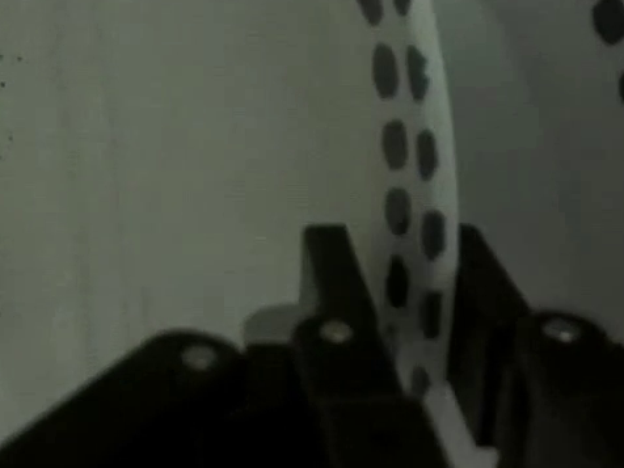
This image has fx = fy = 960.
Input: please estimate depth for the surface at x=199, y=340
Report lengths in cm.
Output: 12.4 centimetres
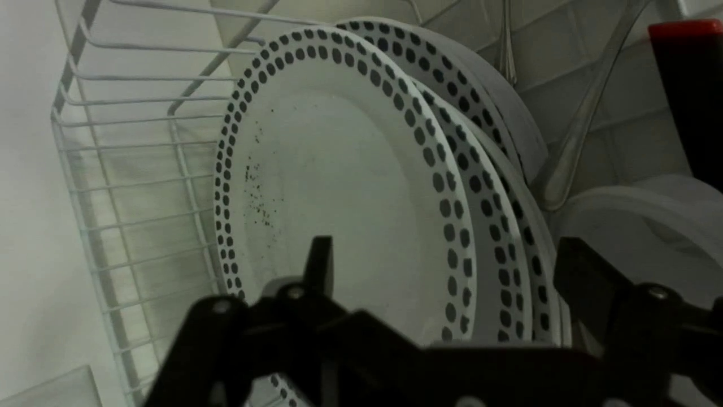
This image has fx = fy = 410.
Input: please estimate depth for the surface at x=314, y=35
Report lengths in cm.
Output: 23.3 centimetres
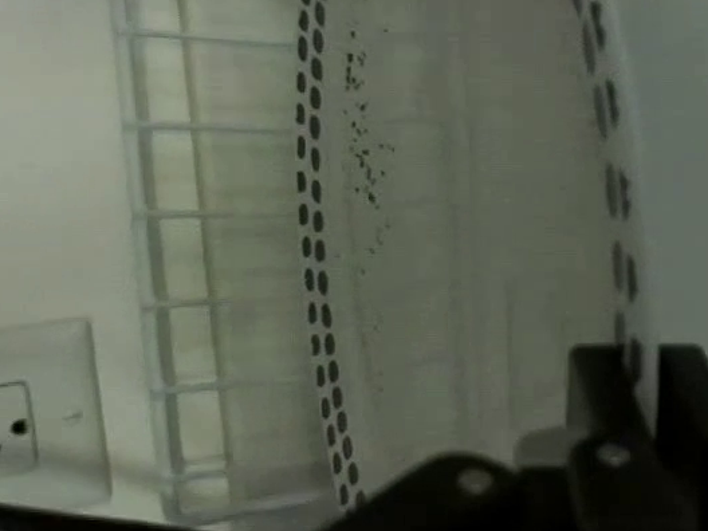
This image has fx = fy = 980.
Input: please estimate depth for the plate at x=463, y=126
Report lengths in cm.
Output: 24.4 centimetres
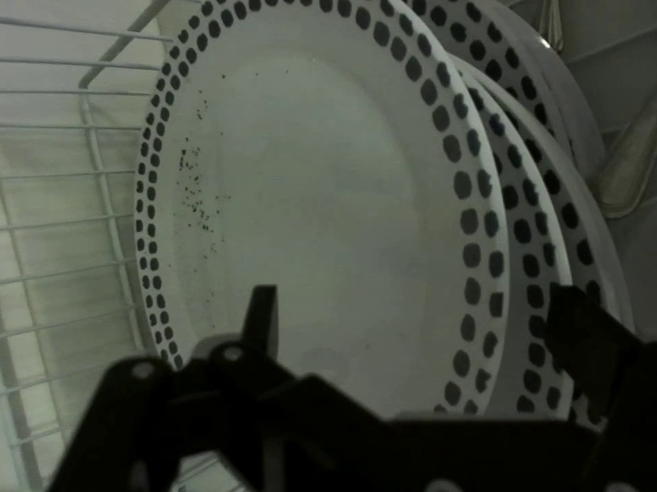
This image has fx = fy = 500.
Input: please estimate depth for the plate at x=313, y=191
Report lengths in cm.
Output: 22.6 centimetres
